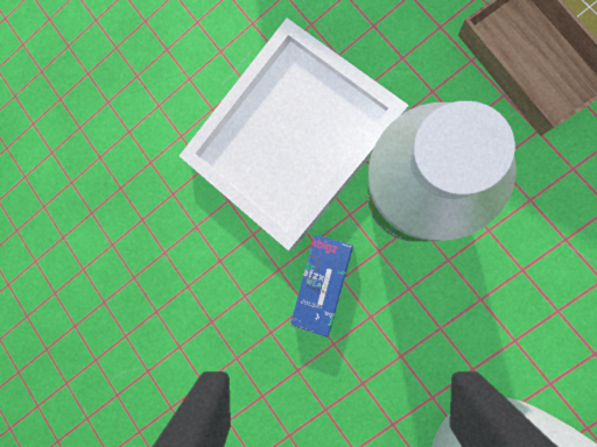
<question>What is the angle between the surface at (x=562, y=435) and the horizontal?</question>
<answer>87°.</answer>
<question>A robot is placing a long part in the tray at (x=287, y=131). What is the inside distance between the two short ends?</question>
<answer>100 millimetres.</answer>
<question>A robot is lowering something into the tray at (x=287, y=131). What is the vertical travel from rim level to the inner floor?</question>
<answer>8 millimetres.</answer>
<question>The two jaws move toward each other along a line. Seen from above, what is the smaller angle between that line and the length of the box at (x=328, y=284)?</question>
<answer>74°.</answer>
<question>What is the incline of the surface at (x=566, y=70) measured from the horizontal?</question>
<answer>0°.</answer>
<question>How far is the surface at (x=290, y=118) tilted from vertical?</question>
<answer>90°.</answer>
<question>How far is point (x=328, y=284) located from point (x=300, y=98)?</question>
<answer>125 millimetres.</answer>
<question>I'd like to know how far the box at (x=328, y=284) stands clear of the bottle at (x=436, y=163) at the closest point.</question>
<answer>21 millimetres.</answer>
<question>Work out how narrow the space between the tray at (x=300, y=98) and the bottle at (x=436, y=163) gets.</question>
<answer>9 millimetres.</answer>
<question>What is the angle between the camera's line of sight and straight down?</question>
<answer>11°.</answer>
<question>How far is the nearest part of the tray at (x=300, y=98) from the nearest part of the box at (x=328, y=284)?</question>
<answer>6 millimetres.</answer>
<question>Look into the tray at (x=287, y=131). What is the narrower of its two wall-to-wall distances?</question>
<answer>84 millimetres.</answer>
